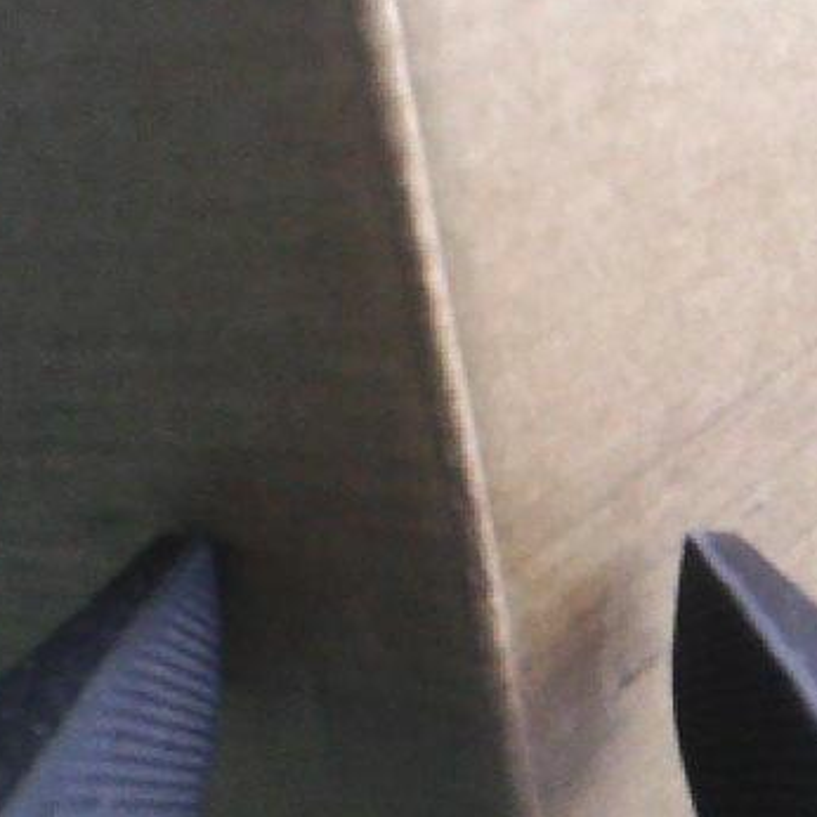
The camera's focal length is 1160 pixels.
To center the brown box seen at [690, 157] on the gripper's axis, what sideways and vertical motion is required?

2.5 cm right, then 4.3 cm up

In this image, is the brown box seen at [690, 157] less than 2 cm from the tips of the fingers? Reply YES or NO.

NO

